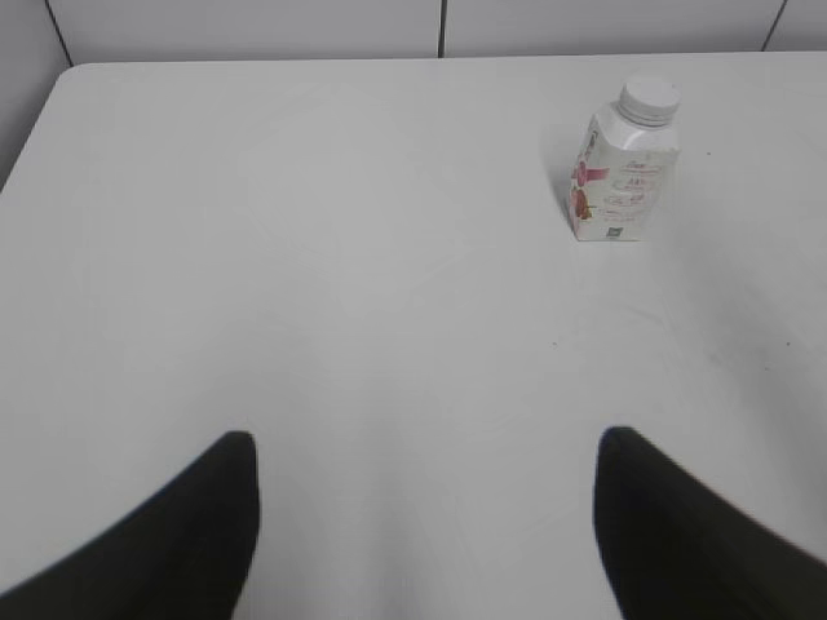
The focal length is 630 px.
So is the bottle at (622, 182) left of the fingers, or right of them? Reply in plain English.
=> I'd say right.
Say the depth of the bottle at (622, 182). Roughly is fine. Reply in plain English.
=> Close to 18 inches.
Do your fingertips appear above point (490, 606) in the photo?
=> Yes.
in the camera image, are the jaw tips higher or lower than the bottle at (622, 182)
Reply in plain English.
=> In the camera image, the jaw tips appear lower than the bottle at (622, 182).
